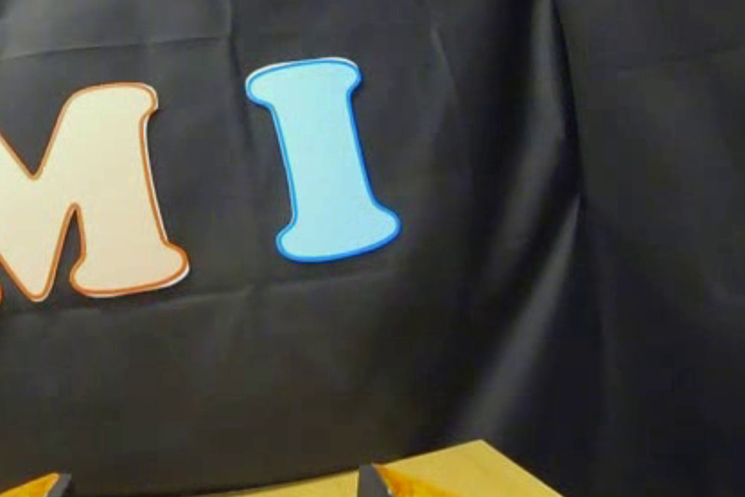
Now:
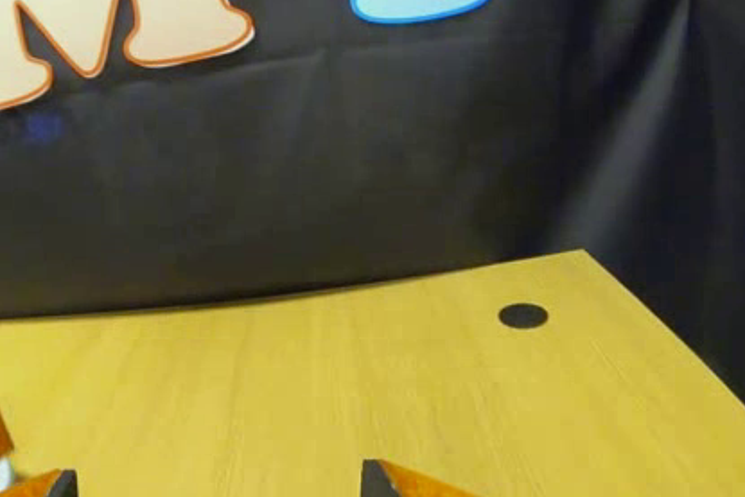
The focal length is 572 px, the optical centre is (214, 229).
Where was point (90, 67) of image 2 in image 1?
[38, 291]
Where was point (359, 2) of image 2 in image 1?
[284, 241]
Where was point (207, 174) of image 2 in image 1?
[139, 392]
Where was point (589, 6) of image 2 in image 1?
[489, 227]
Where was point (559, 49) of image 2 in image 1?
[459, 271]
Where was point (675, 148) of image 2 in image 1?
[566, 341]
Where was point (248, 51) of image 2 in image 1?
[183, 285]
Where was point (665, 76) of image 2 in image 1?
[556, 280]
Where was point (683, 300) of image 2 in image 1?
[580, 468]
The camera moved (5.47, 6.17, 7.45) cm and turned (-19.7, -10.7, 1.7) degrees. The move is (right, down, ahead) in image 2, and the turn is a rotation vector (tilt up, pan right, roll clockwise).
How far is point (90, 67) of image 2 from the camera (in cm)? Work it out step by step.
In image 1: (38, 291)
Lens distortion: too large to triangulate
Estimated depth: about 66.7 cm
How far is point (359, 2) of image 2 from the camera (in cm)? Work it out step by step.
In image 1: (284, 241)
Lens distortion: too large to triangulate
Estimated depth: about 60.9 cm
